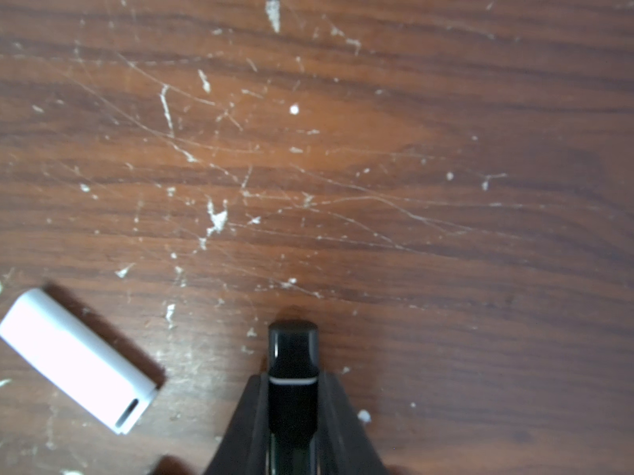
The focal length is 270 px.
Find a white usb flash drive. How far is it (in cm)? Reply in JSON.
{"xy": [72, 357], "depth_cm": 9.9}
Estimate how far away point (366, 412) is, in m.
0.103
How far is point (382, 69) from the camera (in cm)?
9.8
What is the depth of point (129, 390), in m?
0.100
